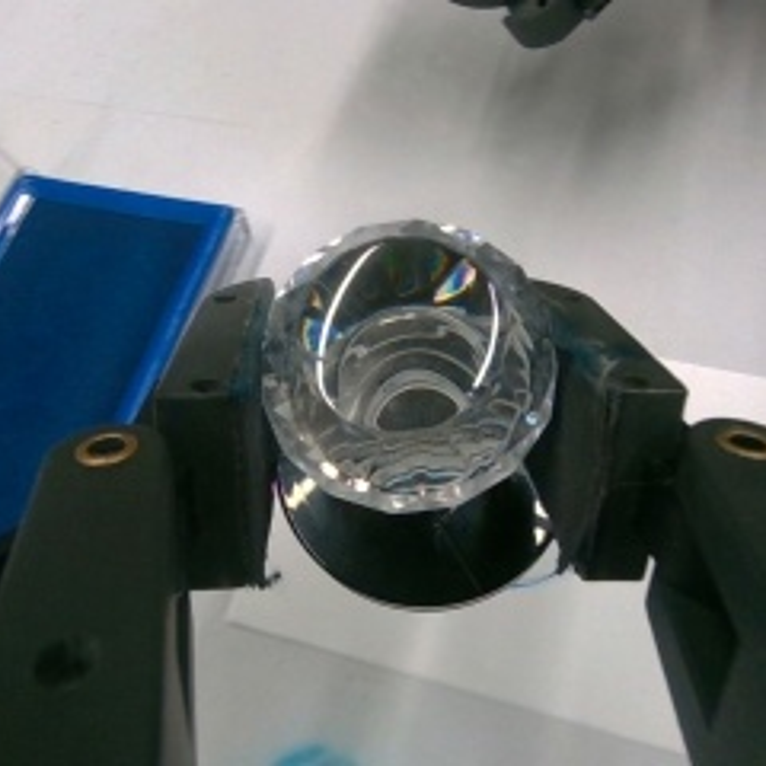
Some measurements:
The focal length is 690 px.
length of the stamp near (410, 384): 6.0 centimetres
the stamp near (410, 384) real width: 3.8 centimetres
camera-to-stamp near (410, 384) distance: 10.2 centimetres
